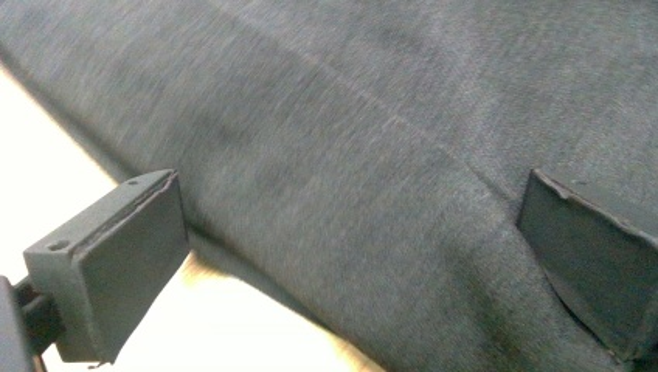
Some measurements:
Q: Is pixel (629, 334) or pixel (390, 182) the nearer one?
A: pixel (629, 334)
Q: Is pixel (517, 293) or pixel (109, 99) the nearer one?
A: pixel (517, 293)
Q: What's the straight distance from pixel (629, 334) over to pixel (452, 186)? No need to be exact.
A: 2 inches
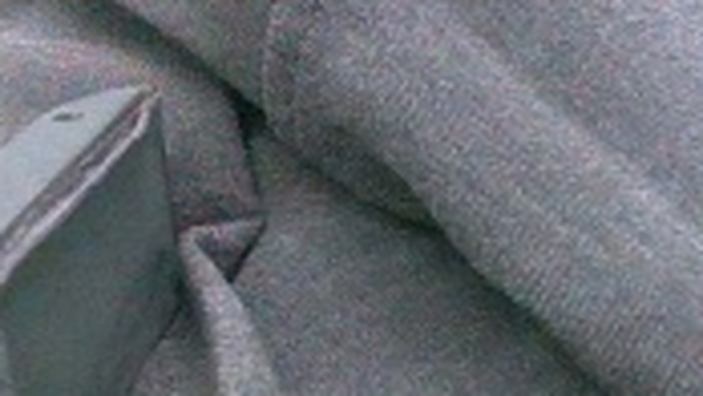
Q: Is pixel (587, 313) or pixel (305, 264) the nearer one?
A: pixel (587, 313)
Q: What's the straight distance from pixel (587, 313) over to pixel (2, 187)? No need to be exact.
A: 2 inches
